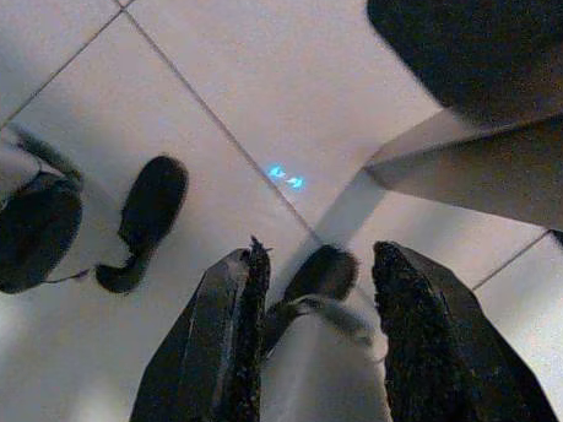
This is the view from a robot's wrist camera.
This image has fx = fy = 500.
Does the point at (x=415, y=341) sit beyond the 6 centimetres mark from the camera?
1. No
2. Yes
2
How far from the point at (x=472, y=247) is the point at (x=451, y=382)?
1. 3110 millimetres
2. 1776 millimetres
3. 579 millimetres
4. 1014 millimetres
3
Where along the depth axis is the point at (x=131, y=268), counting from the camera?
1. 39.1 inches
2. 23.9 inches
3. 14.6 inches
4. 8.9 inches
2
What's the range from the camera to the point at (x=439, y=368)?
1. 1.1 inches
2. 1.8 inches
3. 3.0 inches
3
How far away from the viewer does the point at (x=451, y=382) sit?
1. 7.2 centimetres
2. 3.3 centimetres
1
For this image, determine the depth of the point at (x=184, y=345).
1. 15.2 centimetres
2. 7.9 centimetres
2
